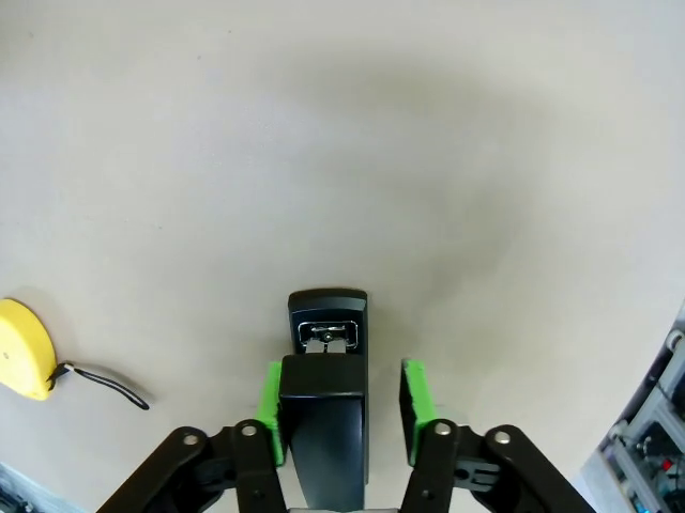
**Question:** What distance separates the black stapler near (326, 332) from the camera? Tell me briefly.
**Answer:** Roughly 6.1 inches from the viewpoint.

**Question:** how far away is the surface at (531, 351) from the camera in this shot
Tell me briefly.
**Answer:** It's roughly 6.6 inches from the lens.

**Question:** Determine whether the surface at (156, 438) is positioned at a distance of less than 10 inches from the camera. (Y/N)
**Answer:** Y

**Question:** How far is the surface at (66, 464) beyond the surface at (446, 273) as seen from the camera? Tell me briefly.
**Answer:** It's 2.7 inches deeper.

